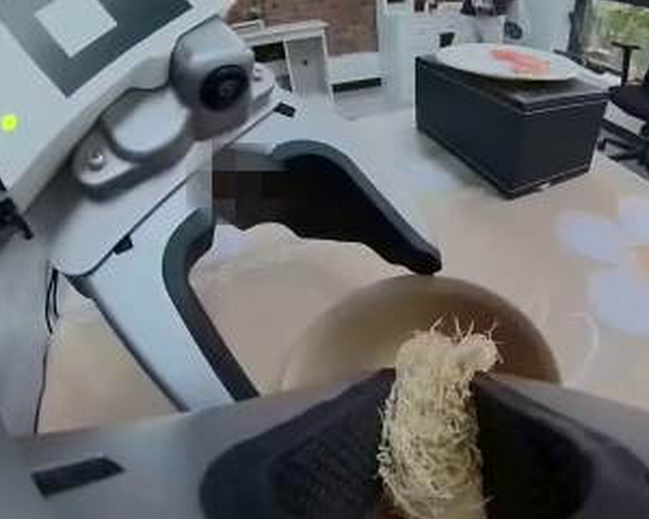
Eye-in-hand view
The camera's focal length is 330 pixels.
Q: How far is the spot at pixel (206, 241) from me, looking through this camera? Roughly is fine.
A: ~13 centimeters
Q: What's the distance to the shallow wooden-looking bowl @ (323, 329) from the camera position? Roughly is fine.
A: ~16 centimeters
Q: The spot at pixel (275, 314) vs the spot at pixel (422, 312), which is nearer the lens?
A: the spot at pixel (422, 312)
